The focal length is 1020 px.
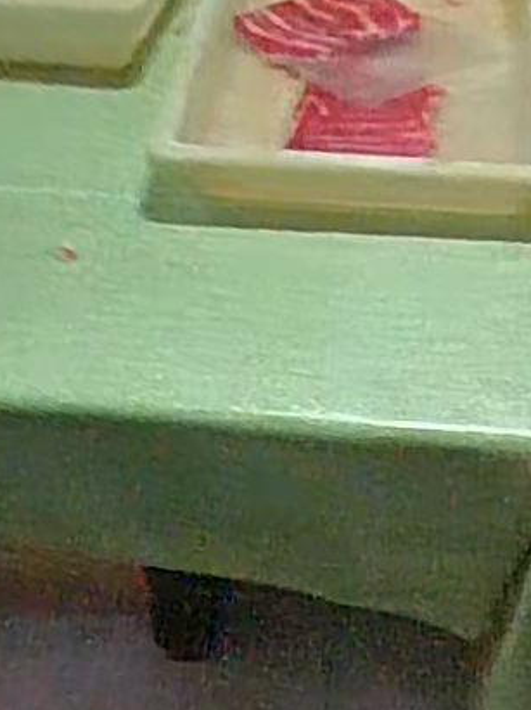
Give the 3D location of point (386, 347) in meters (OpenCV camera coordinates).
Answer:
(0.109, -0.007, 0.919)

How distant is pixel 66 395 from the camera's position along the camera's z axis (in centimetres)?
87.1

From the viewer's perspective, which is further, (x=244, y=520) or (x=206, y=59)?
(x=206, y=59)

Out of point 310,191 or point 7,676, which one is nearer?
point 310,191

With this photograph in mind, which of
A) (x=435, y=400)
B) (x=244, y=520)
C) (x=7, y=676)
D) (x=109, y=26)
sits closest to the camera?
(x=435, y=400)

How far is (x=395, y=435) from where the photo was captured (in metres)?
0.855

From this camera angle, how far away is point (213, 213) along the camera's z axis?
1062 mm

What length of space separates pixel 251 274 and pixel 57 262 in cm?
18.7

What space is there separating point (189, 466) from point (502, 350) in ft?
0.995

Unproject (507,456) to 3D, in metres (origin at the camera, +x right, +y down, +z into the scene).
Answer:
(0.203, 0.085, 0.840)

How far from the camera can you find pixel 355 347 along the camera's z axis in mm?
917

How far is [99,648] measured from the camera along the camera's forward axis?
48.51 inches

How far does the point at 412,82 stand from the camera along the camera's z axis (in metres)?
1.273

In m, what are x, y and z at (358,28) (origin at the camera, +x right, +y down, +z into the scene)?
(0.110, -0.377, 1.221)

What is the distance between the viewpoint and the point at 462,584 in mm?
974

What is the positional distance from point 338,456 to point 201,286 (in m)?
0.210

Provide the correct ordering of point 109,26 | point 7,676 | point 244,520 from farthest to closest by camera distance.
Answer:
point 7,676 > point 109,26 > point 244,520

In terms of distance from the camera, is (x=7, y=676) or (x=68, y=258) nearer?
(x=68, y=258)

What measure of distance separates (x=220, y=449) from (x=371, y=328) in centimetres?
17.5

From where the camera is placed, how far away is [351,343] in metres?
0.918

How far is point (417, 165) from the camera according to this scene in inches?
38.23

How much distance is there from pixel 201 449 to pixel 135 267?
7.63 inches

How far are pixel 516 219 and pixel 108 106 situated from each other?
483 mm
